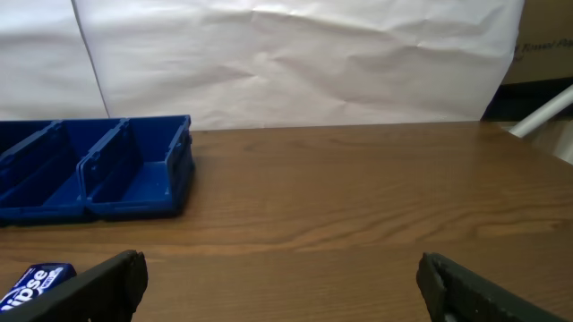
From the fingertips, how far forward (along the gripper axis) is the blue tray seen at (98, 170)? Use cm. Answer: 22.8 cm ahead.
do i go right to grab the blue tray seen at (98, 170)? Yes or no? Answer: No.
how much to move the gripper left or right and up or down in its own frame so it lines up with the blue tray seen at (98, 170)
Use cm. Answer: The gripper should go 22.9 cm to the left and 10.0 cm down.
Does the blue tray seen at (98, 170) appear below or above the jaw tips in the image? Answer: In the image, the blue tray seen at (98, 170) is above the jaw tips.
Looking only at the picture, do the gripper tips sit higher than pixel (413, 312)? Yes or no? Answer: Yes.
